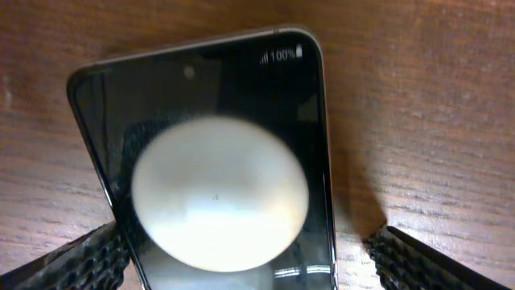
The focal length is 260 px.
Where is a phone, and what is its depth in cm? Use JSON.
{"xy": [245, 76], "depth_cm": 6.9}
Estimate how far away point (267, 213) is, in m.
0.07
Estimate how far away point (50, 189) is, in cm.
9.0
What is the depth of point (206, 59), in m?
0.07
